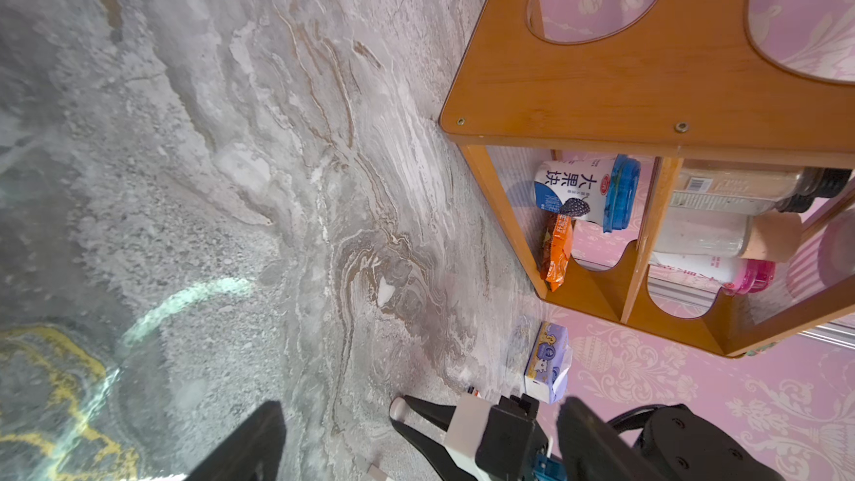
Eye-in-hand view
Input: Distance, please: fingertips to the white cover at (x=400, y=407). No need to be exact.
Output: 8 in.
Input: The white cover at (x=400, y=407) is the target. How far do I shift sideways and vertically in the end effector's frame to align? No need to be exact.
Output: Left by 1 in and down by 6 in.
